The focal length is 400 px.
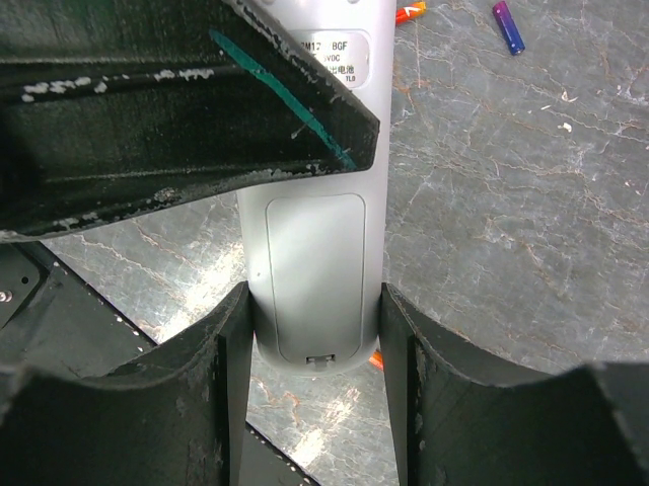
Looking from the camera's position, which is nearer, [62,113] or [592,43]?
[62,113]

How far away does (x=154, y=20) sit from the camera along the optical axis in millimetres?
64

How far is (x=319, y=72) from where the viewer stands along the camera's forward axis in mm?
77

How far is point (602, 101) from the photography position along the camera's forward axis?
0.32 m

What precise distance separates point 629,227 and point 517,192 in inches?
3.53

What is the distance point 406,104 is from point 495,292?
0.17 metres

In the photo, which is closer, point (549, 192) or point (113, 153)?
point (113, 153)

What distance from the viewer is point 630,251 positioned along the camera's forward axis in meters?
0.31

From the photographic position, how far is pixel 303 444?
320mm

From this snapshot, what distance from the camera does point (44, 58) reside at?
2.44 inches

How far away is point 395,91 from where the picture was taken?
0.33m

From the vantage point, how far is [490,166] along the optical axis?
319 mm

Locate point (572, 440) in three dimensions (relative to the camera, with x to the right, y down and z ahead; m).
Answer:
(0.025, 0.020, 0.039)

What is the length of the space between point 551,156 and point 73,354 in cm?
43.0

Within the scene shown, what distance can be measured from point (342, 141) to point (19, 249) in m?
0.37

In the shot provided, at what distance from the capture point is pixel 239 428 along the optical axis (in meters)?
0.11

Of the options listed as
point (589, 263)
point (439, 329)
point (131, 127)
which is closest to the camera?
point (131, 127)

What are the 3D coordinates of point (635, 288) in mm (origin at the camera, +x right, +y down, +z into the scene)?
(244, 35, 306)

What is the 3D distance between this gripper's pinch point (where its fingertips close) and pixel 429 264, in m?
0.19

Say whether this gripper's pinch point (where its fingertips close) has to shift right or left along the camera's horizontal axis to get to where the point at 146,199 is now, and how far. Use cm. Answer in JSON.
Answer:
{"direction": "left", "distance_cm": 3.2}

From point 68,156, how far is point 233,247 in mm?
263

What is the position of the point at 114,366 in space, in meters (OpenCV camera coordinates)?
(-0.177, 0.104, 0.333)

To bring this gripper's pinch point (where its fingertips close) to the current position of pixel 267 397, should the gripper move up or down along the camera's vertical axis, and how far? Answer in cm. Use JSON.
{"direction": "down", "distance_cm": 10.8}

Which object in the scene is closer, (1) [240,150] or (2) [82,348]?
(1) [240,150]

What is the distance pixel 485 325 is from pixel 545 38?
23.9 cm

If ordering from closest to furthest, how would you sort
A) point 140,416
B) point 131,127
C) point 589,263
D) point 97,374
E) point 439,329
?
point 140,416
point 131,127
point 439,329
point 589,263
point 97,374

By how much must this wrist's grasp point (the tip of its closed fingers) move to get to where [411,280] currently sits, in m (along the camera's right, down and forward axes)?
(0.073, 0.012, 0.170)
